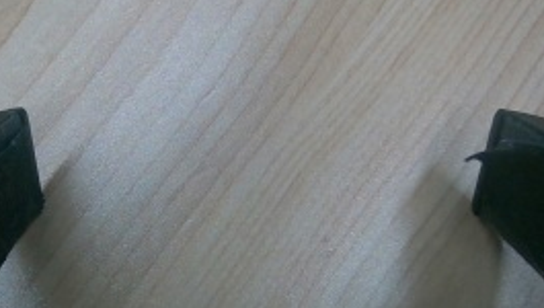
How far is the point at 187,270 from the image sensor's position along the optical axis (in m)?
0.091

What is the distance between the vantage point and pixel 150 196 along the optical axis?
95 millimetres

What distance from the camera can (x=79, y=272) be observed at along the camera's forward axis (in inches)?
3.47

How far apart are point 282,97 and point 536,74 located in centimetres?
6.3

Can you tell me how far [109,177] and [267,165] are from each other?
0.115 feet

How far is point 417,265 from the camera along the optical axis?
0.315 feet

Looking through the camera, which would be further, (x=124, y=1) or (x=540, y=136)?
(x=124, y=1)

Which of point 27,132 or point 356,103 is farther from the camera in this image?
point 356,103

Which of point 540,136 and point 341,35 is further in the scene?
point 341,35

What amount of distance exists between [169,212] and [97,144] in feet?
0.075

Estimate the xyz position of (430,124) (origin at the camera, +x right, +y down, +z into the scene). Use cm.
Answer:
(3.6, -0.7, 10.7)

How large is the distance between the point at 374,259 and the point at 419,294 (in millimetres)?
11

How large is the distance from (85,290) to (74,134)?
3.4 centimetres

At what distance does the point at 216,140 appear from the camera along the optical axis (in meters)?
0.101

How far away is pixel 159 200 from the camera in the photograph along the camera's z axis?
9.5 centimetres

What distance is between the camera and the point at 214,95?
104 mm

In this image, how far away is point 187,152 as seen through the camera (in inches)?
3.90

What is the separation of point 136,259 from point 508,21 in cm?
10.9

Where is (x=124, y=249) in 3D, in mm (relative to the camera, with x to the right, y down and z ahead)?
(-31, 20, 91)

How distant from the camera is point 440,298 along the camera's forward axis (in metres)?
0.094

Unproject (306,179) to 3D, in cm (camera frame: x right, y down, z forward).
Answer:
(0.7, 0.6, 10.0)
